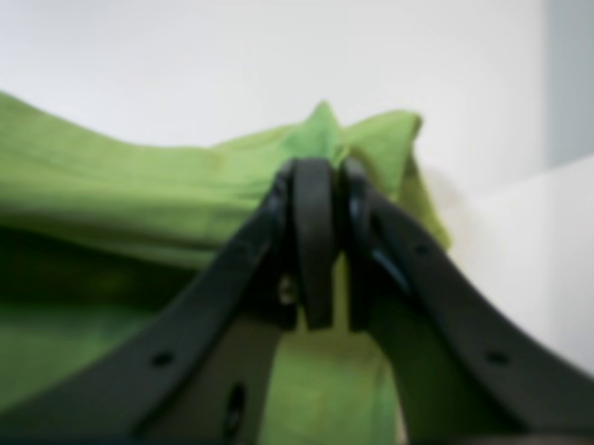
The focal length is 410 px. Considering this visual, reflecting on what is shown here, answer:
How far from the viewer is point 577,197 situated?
0.194m

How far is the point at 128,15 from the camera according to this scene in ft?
0.677

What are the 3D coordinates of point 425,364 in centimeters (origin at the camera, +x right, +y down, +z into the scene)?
(2.2, 2.5, 6.9)

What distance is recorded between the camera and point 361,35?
0.693 ft

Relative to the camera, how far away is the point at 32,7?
204mm

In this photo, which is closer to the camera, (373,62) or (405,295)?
(405,295)

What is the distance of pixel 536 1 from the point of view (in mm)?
225

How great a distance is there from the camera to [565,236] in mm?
188

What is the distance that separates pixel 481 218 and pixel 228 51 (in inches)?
5.89

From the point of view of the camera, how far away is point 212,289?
0.075 m

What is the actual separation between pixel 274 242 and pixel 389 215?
0.088ft

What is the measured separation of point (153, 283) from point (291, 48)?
0.132 meters

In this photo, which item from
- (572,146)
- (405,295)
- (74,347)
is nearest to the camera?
(405,295)

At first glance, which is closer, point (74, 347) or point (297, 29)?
point (74, 347)

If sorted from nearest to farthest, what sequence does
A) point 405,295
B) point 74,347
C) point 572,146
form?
1. point 405,295
2. point 74,347
3. point 572,146

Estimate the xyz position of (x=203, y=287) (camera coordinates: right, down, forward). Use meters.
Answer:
(-0.017, 0.012, 0.076)

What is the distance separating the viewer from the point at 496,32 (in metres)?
0.217

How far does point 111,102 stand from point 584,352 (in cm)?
24.7

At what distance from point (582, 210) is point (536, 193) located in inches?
1.02

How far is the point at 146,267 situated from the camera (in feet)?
0.528

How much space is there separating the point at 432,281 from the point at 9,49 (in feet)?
0.726

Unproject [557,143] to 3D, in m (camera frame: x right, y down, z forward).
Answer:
(0.138, -0.042, 0.202)
